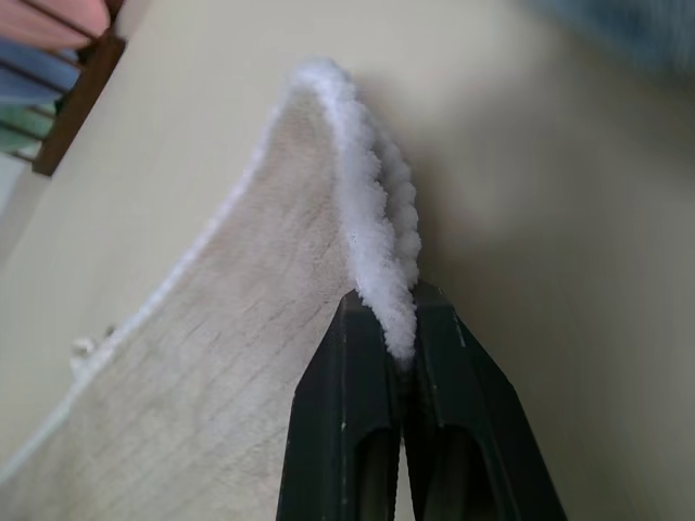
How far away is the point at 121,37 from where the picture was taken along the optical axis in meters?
0.407

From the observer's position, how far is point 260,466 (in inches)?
4.44

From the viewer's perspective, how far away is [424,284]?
7.9cm

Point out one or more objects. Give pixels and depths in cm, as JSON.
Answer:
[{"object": "white edging", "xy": [381, 271], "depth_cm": 7.7}]

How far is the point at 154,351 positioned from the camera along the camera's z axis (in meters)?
0.171

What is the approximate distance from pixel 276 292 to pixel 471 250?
54 millimetres

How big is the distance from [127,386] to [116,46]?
0.367 meters

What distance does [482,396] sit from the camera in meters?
0.062

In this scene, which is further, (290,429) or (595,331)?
(595,331)

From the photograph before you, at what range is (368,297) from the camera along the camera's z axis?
7.5cm

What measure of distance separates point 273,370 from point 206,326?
0.137ft

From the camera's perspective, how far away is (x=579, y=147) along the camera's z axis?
0.320 feet

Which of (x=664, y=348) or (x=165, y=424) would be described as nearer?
(x=664, y=348)

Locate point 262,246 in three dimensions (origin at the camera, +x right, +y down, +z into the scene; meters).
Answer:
(-0.025, -0.004, 0.132)

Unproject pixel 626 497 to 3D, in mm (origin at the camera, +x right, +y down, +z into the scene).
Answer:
(51, 43, 77)

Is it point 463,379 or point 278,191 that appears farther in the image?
point 278,191

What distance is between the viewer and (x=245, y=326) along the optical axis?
130 millimetres

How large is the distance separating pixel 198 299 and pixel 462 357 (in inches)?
4.50
